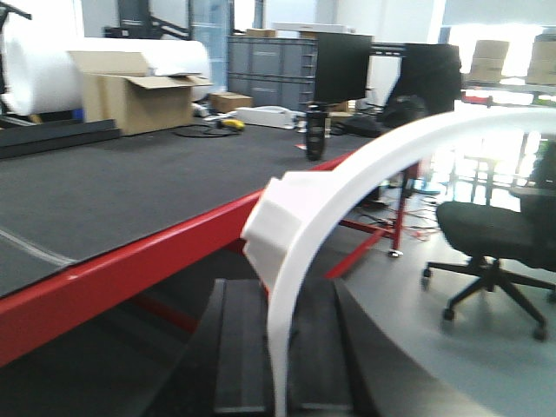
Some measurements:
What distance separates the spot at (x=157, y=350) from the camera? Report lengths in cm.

about 187.2 centimetres

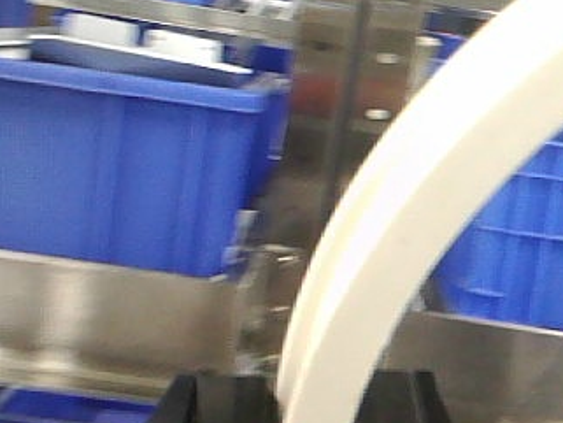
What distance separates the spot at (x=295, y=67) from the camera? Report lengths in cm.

about 70.1 centimetres

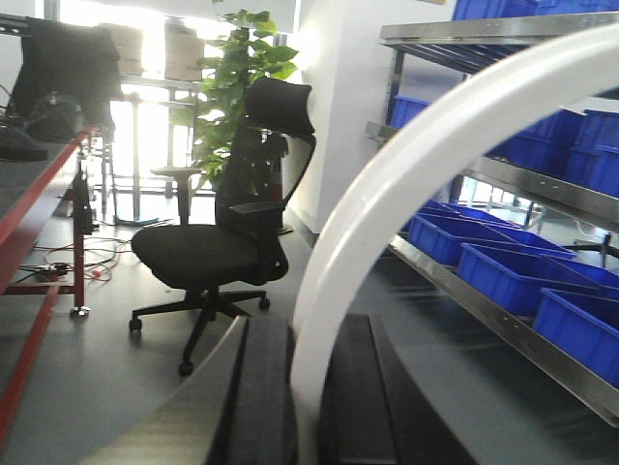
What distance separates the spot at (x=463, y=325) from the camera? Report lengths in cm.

about 240.9 centimetres

